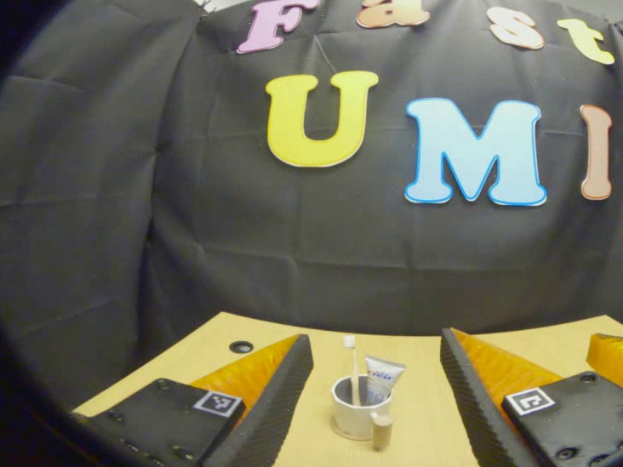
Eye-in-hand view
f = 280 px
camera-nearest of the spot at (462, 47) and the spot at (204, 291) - the spot at (462, 47)
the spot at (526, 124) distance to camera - 21.5 in
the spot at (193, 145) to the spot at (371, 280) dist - 31.0 in
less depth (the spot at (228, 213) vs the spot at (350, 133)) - the spot at (350, 133)
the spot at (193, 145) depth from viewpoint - 34.2 in
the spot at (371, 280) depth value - 29.8 in
